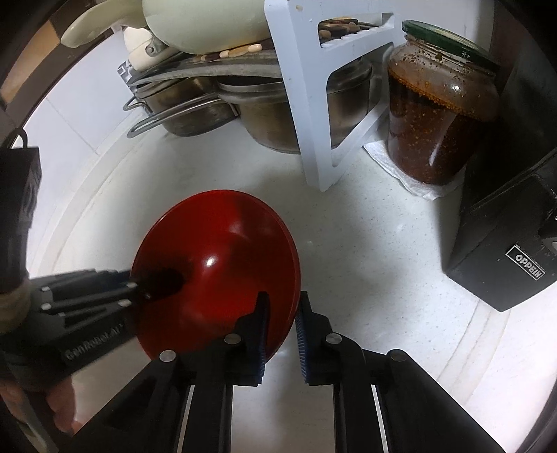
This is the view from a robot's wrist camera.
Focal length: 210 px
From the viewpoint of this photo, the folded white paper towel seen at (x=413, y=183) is 17.1 centimeters away.
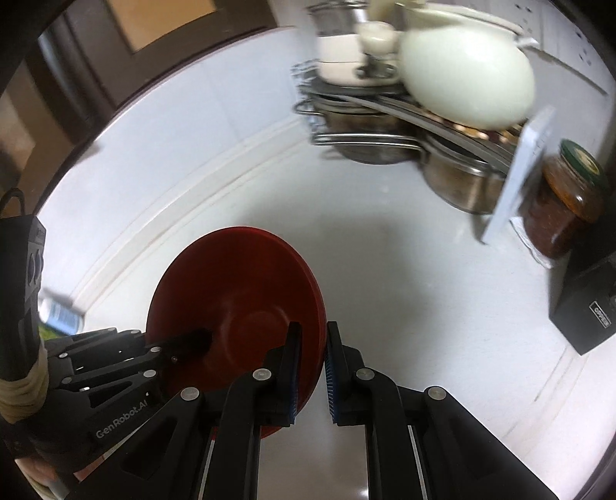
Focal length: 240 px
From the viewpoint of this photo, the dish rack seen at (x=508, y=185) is 14.5 centimeters away.
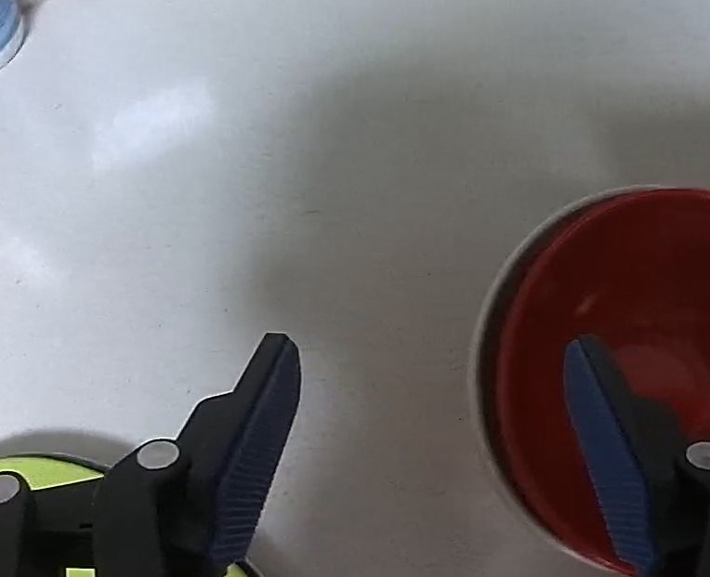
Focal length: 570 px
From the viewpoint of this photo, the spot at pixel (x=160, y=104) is 28.3 centimeters away.
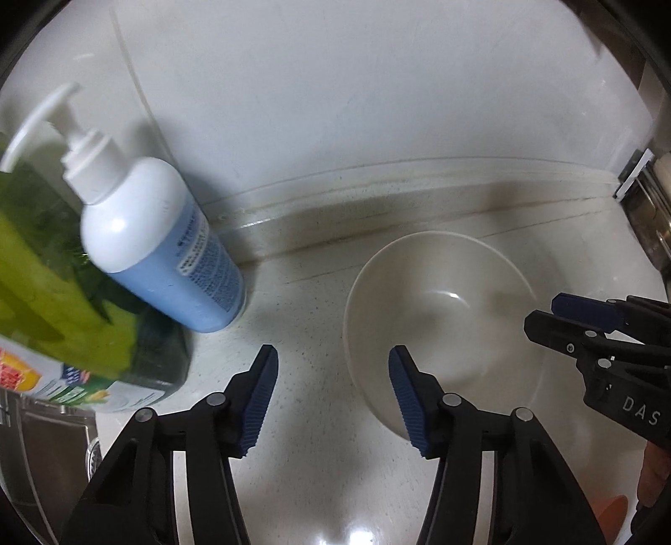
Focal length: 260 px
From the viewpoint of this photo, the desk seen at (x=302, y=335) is 19.0 centimeters away.
